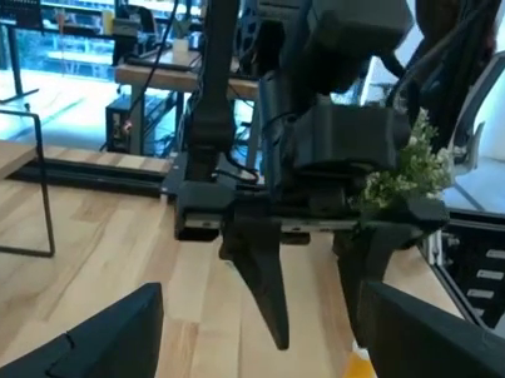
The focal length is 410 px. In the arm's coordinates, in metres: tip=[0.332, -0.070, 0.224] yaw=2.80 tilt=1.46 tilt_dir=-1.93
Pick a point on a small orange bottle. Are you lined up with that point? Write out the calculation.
Small orange bottle: at (355, 374)
Where the gripper would land if it went straight down: below the image
Offset right in the image ≈ 0.136 m
Offset up in the image ≈ 0.180 m
Image right, in the arm's axes = (cos(yaw), sin(yaw)) = (cos(2.80), sin(2.80)) = (-0.942, 0.335)
Image up, in the arm's axes = (-sin(yaw), cos(yaw)) = (-0.335, -0.942)
Move = offset right · image right + offset up · image up = 0.136 · (-0.942, 0.335) + 0.180 · (-0.335, -0.942) = (-0.188, -0.124) m
Target = tip + move = (0.332, -0.070) + (-0.188, -0.124) = (0.144, -0.194) m
Length of the move = √((-0.188)² + (-0.124)²) = 0.225 m
Lined up (within 0.02 m)? 0.225 ≥ 0.02, so no
